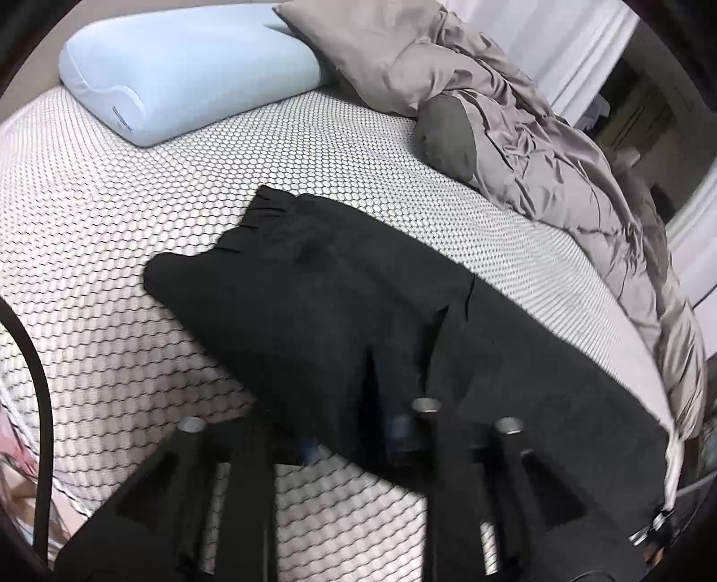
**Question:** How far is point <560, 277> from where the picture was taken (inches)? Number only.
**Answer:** 15.1

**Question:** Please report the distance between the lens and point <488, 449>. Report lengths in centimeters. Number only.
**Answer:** 6.4

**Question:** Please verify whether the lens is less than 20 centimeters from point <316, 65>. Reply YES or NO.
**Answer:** NO

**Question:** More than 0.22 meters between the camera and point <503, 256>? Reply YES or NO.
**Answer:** YES

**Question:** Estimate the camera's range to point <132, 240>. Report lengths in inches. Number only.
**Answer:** 6.5

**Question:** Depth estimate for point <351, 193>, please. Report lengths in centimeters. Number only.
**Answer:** 28.7

